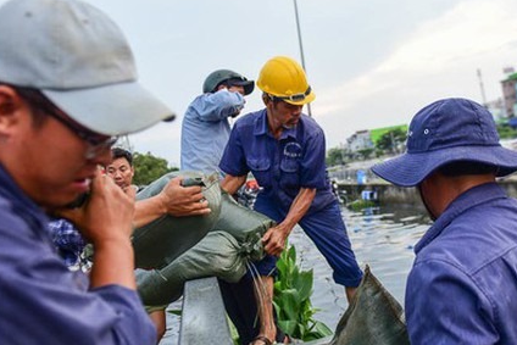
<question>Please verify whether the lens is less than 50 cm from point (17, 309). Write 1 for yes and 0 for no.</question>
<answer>0</answer>
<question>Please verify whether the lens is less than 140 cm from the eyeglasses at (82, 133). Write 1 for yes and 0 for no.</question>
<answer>1</answer>
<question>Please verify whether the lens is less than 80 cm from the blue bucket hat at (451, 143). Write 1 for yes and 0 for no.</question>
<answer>0</answer>
